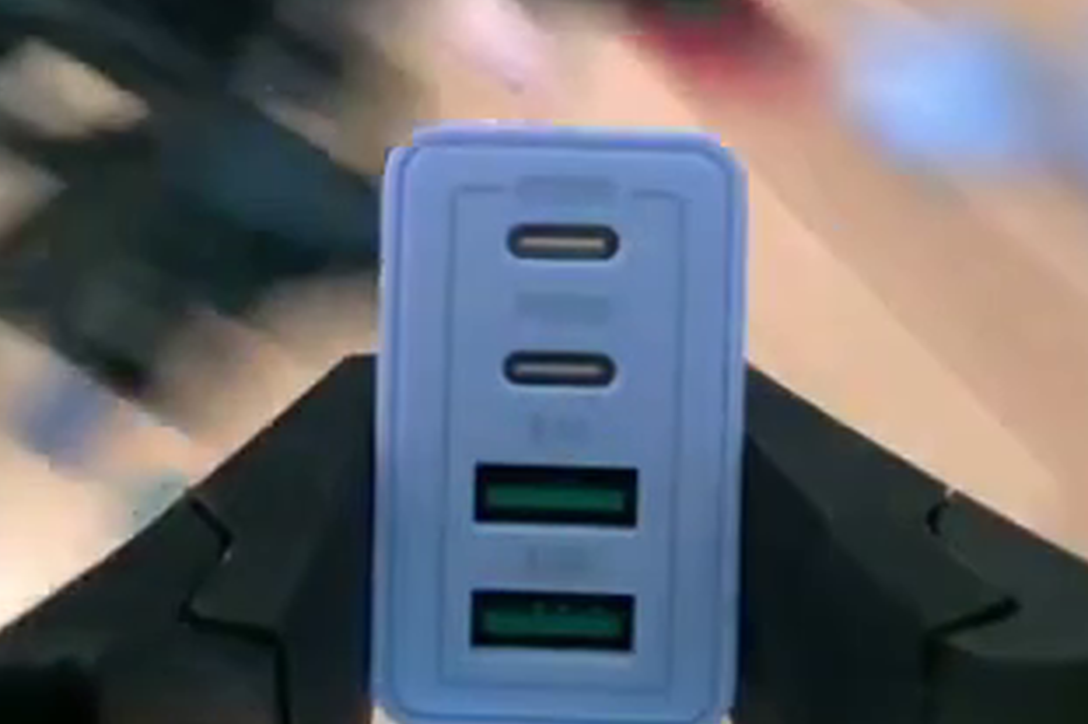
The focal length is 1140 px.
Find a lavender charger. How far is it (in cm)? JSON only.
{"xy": [564, 428], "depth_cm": 8.5}
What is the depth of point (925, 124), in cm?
43.7
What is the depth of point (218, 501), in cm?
7.4
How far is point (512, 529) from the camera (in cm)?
8.4
